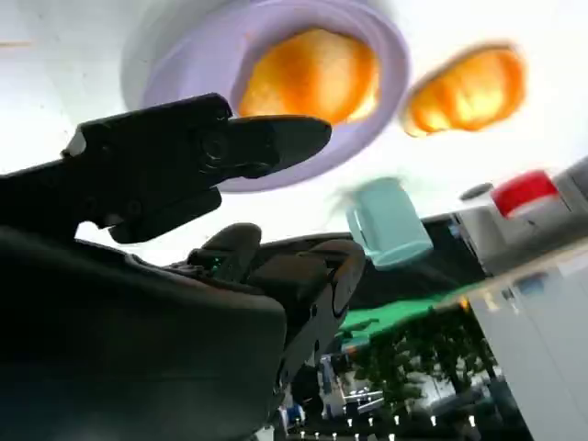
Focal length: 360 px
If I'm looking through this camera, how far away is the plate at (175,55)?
~197 millimetres
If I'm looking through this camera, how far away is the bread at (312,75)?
~234 millimetres
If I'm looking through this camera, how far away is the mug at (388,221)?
~459 millimetres
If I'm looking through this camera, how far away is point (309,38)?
~224 millimetres
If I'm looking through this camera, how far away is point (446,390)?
~3926 millimetres
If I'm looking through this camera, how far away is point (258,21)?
~203 millimetres
